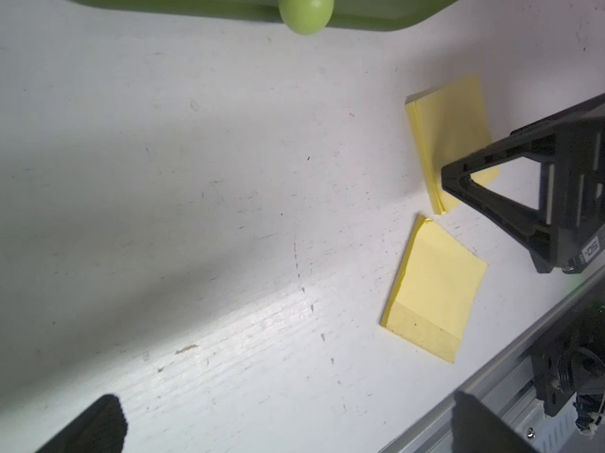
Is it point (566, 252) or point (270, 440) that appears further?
point (270, 440)

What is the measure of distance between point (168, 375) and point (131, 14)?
0.495 feet

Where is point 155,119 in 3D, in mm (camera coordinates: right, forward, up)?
(-66, 143, 45)

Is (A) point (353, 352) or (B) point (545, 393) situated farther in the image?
(B) point (545, 393)

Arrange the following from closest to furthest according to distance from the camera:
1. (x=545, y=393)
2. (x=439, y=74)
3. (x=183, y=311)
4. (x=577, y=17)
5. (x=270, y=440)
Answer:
(x=183, y=311)
(x=270, y=440)
(x=439, y=74)
(x=545, y=393)
(x=577, y=17)

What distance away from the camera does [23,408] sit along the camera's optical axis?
0.123 metres

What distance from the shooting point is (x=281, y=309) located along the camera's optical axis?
17.7 cm

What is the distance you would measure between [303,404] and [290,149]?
136 millimetres

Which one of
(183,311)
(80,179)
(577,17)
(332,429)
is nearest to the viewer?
(80,179)

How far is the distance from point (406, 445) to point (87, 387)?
0.205 m

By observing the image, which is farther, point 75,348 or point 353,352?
point 353,352

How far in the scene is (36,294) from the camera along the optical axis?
0.406 ft

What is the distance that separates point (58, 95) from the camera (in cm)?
12.6

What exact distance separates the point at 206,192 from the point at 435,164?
163mm

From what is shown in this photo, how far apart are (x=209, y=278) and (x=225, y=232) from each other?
0.022 meters

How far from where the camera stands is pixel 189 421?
15.4 cm

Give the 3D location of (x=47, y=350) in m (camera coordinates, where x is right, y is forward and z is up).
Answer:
(-0.102, 0.126, -0.046)

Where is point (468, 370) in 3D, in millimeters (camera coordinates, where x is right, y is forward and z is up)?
(132, 262, -108)

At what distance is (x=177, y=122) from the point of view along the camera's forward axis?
148 millimetres

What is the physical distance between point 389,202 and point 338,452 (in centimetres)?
15.0

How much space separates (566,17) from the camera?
0.330 m

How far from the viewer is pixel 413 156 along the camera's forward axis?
22.5 cm

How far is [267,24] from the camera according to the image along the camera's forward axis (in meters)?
0.169
